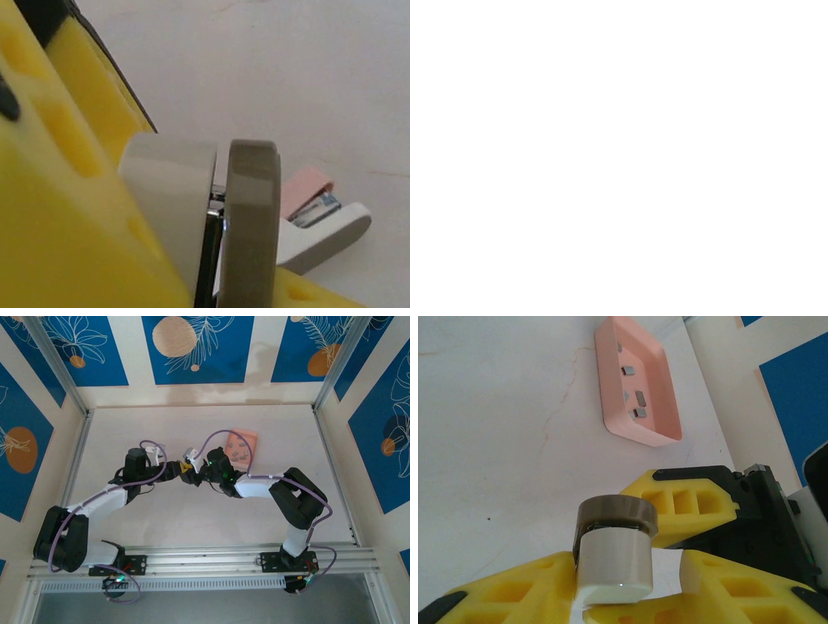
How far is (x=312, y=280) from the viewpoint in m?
0.223

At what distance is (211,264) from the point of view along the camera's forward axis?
0.237 feet

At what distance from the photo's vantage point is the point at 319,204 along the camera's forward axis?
0.740 feet

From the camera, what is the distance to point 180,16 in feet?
1.280

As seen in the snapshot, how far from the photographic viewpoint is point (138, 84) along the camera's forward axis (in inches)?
13.06

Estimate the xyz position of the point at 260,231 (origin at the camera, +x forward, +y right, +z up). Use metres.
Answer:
(0.065, 0.008, -0.011)

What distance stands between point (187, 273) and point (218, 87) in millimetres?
263

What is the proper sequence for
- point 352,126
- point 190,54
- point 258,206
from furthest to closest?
point 190,54 → point 352,126 → point 258,206

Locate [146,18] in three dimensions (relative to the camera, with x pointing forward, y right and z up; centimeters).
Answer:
(39.3, -5.3, 12.2)

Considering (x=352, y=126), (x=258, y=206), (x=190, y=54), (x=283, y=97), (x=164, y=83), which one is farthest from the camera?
(x=190, y=54)

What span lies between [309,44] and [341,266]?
0.187 meters

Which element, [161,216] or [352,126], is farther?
[352,126]

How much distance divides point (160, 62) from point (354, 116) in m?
0.152

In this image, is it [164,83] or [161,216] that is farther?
[164,83]

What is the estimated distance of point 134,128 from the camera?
9.9cm

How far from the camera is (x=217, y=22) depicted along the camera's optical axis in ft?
1.243

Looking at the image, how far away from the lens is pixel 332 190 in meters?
0.256

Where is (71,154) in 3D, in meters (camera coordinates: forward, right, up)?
(0.052, -0.016, 0.000)

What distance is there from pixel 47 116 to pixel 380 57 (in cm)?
31.9

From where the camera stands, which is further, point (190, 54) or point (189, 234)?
point (190, 54)

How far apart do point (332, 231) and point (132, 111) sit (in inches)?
5.49

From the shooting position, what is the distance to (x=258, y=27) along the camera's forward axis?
1.203 ft

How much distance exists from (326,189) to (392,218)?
4.0 centimetres
